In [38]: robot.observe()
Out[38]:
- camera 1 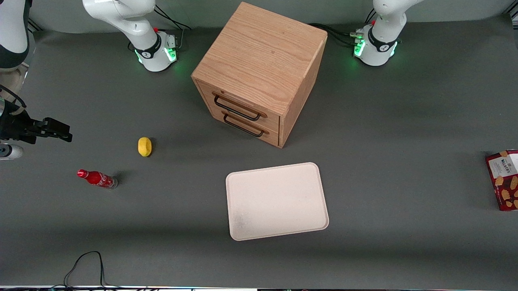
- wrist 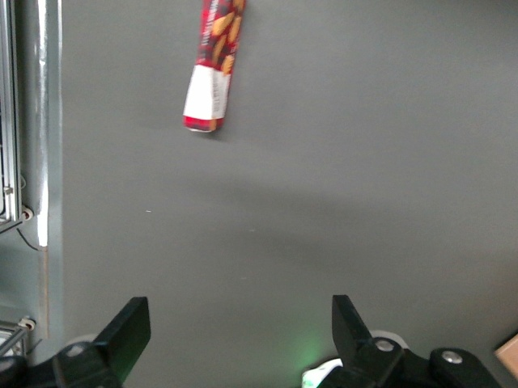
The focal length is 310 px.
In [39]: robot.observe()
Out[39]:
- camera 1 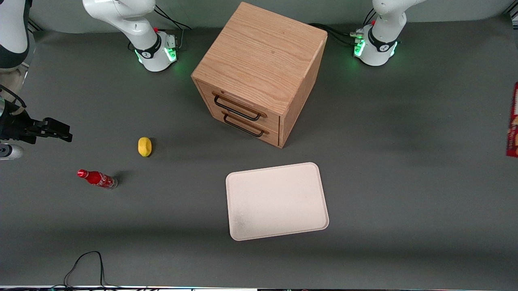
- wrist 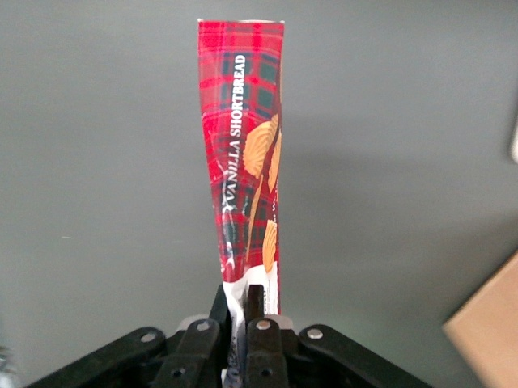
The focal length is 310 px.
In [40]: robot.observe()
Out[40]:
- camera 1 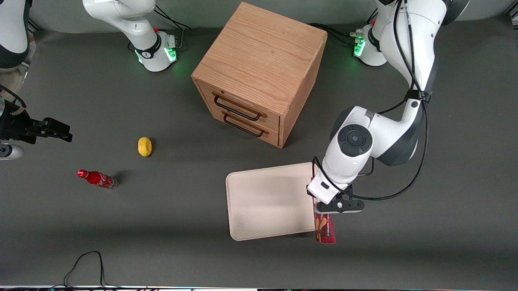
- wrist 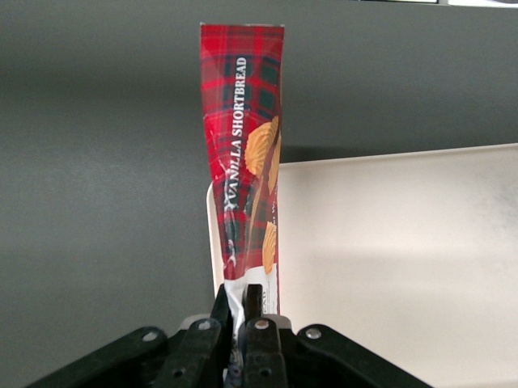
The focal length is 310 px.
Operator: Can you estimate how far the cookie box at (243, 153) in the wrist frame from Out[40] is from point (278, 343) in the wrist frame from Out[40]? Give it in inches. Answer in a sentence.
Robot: The actual distance between point (278, 343) in the wrist frame from Out[40] and the cookie box at (243, 153) in the wrist frame from Out[40] is close to 2.9 inches.
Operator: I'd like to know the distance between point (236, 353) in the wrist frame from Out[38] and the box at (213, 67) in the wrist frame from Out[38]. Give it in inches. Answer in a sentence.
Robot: Point (236, 353) in the wrist frame from Out[38] and the box at (213, 67) in the wrist frame from Out[38] sit about 24.5 inches from each other.
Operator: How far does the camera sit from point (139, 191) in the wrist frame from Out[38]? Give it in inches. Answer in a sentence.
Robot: Point (139, 191) in the wrist frame from Out[38] has a depth from the camera of 24.4 inches.
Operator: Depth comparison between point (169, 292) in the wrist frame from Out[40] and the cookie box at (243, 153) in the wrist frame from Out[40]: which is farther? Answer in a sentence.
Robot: Checking point (169, 292) in the wrist frame from Out[40] against the cookie box at (243, 153) in the wrist frame from Out[40], the farther from the camera turns out to be point (169, 292) in the wrist frame from Out[40].
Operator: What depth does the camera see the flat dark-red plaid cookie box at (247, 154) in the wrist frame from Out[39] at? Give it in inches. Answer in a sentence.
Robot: The distance between the lens and the flat dark-red plaid cookie box at (247, 154) in the wrist frame from Out[39] is 4.6 inches.
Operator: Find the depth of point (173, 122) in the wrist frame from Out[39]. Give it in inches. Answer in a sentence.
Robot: The camera sees point (173, 122) in the wrist frame from Out[39] at a depth of 19.2 inches.
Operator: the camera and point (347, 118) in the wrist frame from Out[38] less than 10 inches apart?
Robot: no
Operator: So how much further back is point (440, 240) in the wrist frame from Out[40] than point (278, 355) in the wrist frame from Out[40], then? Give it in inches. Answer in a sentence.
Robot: Relative to point (278, 355) in the wrist frame from Out[40], point (440, 240) in the wrist frame from Out[40] is further back by 10.1 inches.
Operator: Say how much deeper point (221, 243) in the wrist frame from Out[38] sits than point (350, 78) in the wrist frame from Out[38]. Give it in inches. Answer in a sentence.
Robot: With point (350, 78) in the wrist frame from Out[38] set to zero depth, point (221, 243) in the wrist frame from Out[38] sits at 4.3 inches.
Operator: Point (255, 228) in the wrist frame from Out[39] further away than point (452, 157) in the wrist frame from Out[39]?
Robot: no
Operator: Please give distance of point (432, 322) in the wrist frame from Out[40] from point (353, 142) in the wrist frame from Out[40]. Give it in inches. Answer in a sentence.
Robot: The Euclidean distance from point (432, 322) in the wrist frame from Out[40] to point (353, 142) in the wrist frame from Out[40] measures 8.6 inches.
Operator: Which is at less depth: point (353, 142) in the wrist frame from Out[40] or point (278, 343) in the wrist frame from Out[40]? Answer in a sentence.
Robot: For point (353, 142) in the wrist frame from Out[40] versus point (278, 343) in the wrist frame from Out[40], closer to the camera is point (278, 343) in the wrist frame from Out[40].
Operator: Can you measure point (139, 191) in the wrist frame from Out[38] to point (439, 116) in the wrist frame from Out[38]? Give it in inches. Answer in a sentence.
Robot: The estimated distance from point (439, 116) in the wrist frame from Out[38] to point (139, 191) in the wrist frame from Out[38] is 22.6 inches.
